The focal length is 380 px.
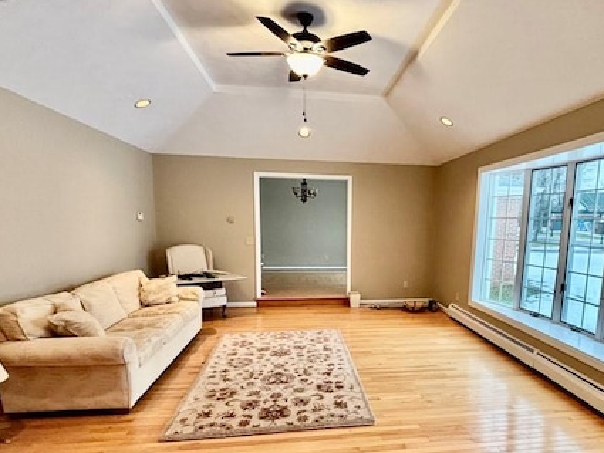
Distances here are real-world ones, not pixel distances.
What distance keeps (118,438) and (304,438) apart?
4.07 feet

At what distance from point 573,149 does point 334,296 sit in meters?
4.33

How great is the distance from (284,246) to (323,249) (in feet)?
3.35

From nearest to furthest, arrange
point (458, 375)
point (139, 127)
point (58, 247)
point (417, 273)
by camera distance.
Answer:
point (458, 375), point (58, 247), point (139, 127), point (417, 273)

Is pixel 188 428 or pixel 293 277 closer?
pixel 188 428

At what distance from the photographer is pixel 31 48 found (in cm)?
320

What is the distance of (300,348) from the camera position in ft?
13.7

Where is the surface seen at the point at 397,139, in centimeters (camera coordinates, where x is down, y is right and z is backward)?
(-131, 151, -587)

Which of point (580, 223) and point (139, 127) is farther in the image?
point (139, 127)

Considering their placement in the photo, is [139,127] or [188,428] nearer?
[188,428]

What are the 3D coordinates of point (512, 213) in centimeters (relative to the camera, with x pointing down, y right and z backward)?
(-16, 268, -451)

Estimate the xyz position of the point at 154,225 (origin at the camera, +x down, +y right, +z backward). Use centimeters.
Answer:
(3, -220, -631)

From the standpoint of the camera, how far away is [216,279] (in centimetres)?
569

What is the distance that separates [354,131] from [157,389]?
4194mm

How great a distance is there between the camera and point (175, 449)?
2444 millimetres

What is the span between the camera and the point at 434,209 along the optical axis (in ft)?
21.1

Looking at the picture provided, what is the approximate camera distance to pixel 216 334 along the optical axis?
4.93 metres

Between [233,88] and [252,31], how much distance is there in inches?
62.6

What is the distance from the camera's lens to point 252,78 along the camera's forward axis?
483cm

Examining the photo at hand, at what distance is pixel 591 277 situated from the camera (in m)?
3.21

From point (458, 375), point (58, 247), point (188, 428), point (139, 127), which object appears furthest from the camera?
point (139, 127)

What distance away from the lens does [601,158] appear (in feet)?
10.6

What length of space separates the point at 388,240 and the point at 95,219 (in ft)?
13.7
